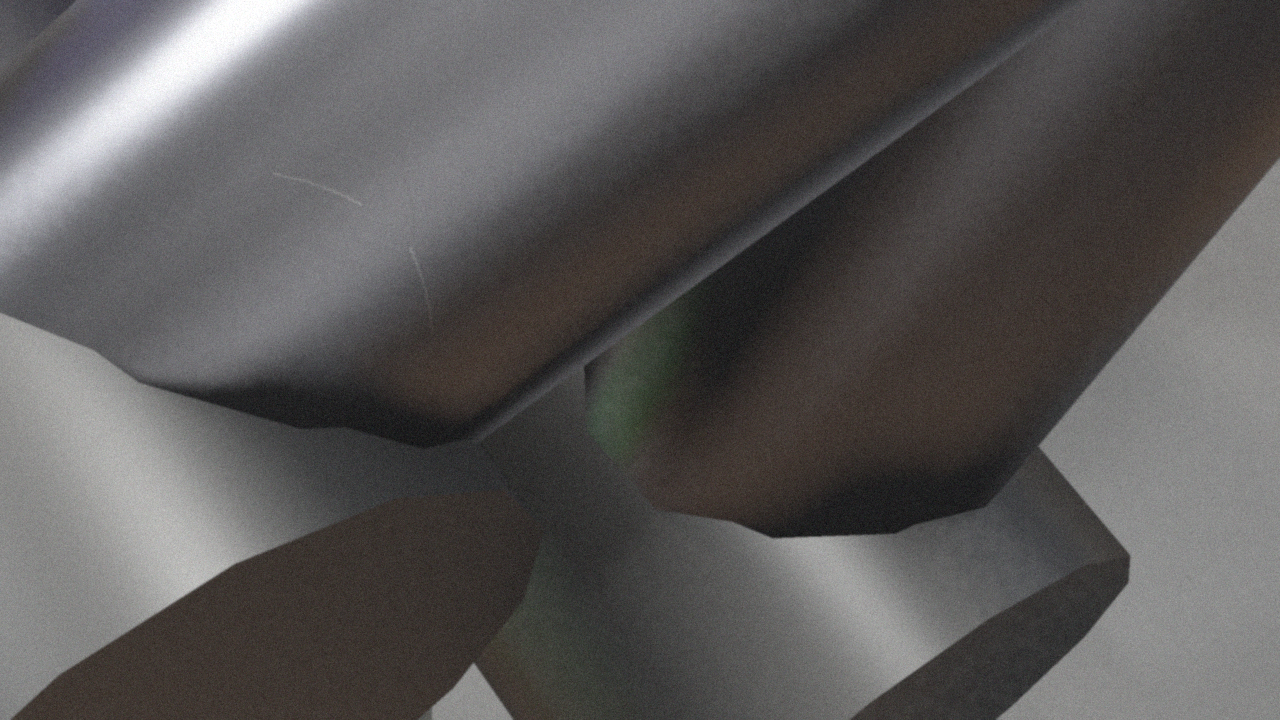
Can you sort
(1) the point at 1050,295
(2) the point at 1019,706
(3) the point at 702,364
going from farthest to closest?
(2) the point at 1019,706
(3) the point at 702,364
(1) the point at 1050,295

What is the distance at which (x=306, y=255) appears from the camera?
0.236 metres

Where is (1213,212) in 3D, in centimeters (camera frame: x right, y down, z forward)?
(7.1, -1.8, 27.6)

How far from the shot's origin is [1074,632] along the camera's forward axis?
14.51 inches

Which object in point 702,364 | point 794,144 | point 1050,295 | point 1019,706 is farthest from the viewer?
point 1019,706

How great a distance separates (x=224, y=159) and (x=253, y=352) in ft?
0.072

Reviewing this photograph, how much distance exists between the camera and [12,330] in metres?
0.246

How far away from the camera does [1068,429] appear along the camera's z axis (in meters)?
0.533

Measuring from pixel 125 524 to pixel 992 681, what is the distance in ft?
0.550

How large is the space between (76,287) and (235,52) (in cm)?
3.3

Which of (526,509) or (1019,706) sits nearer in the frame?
(526,509)

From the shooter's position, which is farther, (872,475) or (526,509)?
(872,475)

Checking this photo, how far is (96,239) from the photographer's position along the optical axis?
0.793 ft

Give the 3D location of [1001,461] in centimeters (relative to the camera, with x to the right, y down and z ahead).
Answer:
(5.1, 1.4, 31.2)

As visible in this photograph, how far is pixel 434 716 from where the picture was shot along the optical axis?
0.470m

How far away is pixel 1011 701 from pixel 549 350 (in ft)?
0.545

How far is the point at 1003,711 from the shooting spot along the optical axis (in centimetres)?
39.0

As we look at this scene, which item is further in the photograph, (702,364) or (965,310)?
(702,364)

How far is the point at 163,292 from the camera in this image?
0.791ft

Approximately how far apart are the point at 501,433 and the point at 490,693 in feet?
0.498

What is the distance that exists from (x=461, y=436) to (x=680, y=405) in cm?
5.3

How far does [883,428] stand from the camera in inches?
11.74

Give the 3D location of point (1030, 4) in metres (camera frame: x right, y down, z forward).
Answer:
(0.040, -0.037, 0.228)
